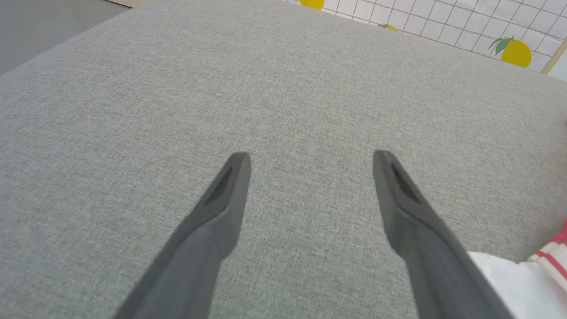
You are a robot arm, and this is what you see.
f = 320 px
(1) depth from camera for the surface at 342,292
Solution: about 6.0 inches
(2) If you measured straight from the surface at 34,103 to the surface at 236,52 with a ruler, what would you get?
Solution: about 6.2 inches
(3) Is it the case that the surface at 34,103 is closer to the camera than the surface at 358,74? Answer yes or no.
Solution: yes
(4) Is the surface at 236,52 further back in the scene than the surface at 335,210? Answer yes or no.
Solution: yes
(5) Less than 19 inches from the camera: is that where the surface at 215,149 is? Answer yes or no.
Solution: yes
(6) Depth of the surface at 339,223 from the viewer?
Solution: about 6.8 inches
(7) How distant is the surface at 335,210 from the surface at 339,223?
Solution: about 0.3 inches
